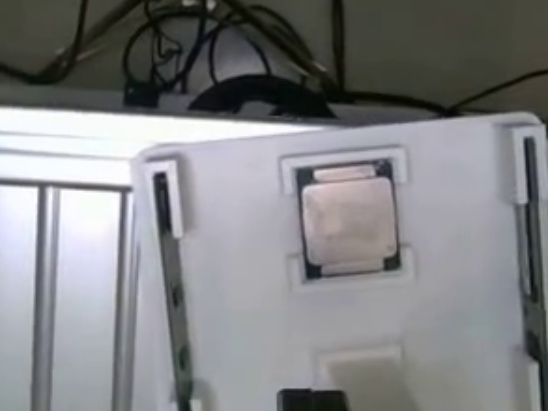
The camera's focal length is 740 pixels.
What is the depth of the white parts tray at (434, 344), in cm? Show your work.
Real size ≈ 19.1 cm
Edge pixels: (140, 323), (543, 297)
Size in the image = √((543 - 140)² + (323 - 297)²) = 404 px
Depth = focal length · real size / size in the image = 740 · 19.1 / 404 = 35.0 cm
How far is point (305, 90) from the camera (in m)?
1.11
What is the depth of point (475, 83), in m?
1.21
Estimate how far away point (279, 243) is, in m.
0.35
